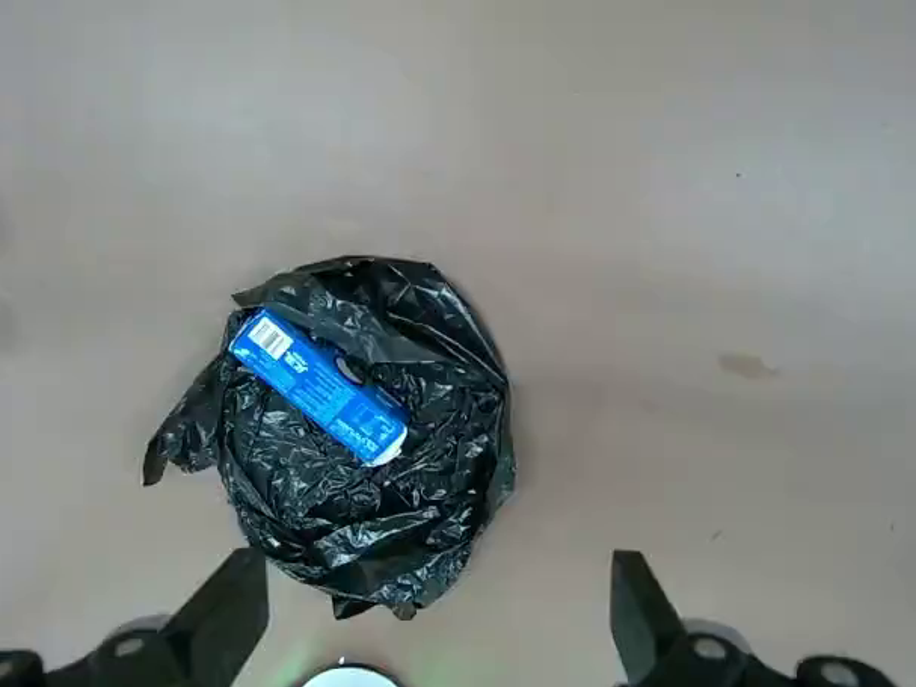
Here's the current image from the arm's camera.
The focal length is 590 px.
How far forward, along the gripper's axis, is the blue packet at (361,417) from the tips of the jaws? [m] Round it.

About 0.40m.

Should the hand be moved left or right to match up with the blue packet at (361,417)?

Left.

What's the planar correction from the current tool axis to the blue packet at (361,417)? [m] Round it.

0.11m to the left, 0.05m down.

